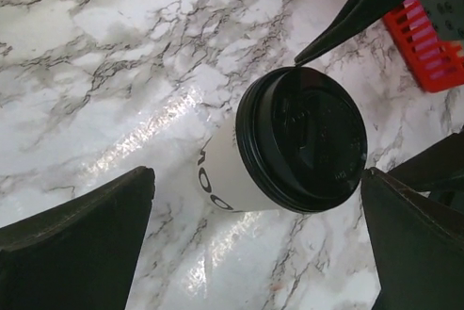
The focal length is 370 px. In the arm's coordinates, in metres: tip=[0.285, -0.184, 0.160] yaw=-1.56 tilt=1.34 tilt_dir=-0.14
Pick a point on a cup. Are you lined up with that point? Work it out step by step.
Cup: at (291, 151)
Where the gripper would land if lowered vertically: (155, 228)
Offset right in the image ≈ 0.032 m
Offset up in the image ≈ 0.025 m
Image right, in the arm's axes = (cos(yaw), sin(yaw)) = (cos(-1.56), sin(-1.56)) = (0.011, -1.000)
Image up, in the arm's axes = (-sin(yaw), cos(yaw)) = (1.000, 0.011)
Move = offset right * image right + offset up * image up = 0.032 * (0.011, -1.000) + 0.025 * (1.000, 0.011) = (0.025, -0.032) m
Target = tip + move = (0.285, -0.184) + (0.025, -0.032) = (0.310, -0.216) m
Distance to move = sqrt(0.025^2 + (-0.032)^2) = 0.041 m
Lined up (within 0.02 m)? 0.041 >= 0.02, so no
